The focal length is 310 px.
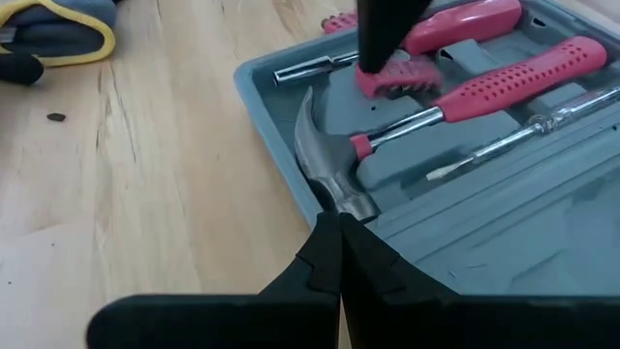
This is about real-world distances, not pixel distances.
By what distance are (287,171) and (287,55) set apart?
0.247 feet

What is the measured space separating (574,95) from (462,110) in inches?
2.48

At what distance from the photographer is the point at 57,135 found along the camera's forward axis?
0.180 meters

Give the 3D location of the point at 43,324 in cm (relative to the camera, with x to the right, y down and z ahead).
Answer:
(-10.6, 5.8, 12.2)

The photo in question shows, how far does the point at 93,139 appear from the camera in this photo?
178 millimetres

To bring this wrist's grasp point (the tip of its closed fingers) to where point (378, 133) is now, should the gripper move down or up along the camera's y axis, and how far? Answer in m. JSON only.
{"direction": "up", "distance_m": 0.040}

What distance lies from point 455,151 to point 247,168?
10.2cm

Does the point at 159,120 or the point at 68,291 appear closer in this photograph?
the point at 68,291

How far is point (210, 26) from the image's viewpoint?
0.241 meters

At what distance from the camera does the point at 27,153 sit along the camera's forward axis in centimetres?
17.3

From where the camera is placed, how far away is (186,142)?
0.569 feet

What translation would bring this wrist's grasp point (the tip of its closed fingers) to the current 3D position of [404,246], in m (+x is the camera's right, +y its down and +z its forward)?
(0.024, 0.007, 0.007)

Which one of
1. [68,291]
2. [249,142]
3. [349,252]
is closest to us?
[349,252]

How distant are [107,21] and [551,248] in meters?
0.287

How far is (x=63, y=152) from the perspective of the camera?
0.567 feet

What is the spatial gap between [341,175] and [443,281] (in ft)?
0.186

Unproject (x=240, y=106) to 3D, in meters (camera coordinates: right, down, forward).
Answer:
(-0.043, -0.043, 0.189)

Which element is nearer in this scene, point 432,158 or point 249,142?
point 432,158

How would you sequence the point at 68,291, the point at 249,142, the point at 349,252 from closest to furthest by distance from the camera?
1. the point at 349,252
2. the point at 68,291
3. the point at 249,142

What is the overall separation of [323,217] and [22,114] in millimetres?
209

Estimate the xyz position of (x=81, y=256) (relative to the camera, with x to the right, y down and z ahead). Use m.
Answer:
(-0.102, 0.035, 0.138)

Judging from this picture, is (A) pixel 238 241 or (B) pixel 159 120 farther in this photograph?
(B) pixel 159 120

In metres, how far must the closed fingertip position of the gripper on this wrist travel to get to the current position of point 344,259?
0.027

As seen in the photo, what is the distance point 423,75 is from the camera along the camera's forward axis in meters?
0.170

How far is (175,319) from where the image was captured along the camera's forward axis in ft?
0.114

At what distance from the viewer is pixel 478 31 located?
19.1cm

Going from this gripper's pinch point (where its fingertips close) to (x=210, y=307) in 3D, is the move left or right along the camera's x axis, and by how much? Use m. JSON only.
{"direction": "left", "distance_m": 0.021}
